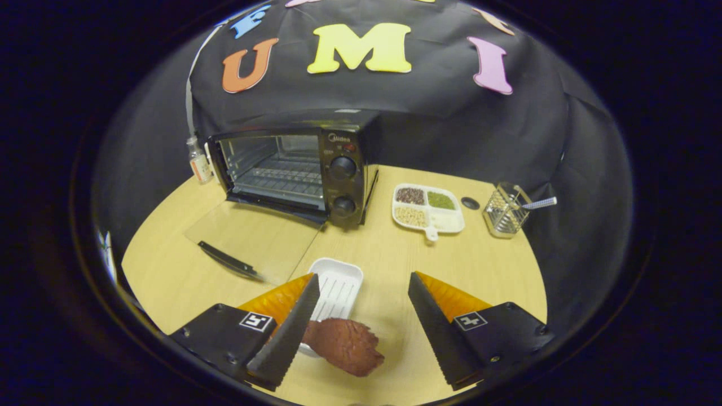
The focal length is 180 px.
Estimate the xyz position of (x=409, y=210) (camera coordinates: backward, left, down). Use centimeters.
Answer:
(-35.7, -8.6, 1.1)

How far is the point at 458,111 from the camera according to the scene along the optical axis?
473mm

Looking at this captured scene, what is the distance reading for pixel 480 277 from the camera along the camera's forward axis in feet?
0.795

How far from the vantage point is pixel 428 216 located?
34.3 centimetres

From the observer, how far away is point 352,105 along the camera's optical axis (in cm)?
51.9

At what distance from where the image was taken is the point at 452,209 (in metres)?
0.365

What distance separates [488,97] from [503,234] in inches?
20.66

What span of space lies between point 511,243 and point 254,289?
0.519 metres

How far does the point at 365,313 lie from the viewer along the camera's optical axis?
0.195 m

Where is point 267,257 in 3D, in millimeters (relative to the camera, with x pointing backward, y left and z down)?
(-258, 164, 98)

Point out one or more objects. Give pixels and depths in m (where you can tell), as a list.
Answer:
- wooden table [496, 270]: 0.251 m
- white tray [338, 286]: 0.224 m
- toaster oven [293, 169]: 0.428 m
- wire holder [505, 211]

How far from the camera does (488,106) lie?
42.5 cm

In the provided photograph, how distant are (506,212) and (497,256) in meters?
0.112

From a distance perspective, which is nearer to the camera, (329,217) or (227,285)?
(227,285)

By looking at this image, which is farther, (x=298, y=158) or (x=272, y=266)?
(x=298, y=158)

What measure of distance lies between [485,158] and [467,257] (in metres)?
0.497

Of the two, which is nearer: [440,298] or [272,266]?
[440,298]

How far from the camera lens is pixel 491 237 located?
0.326m
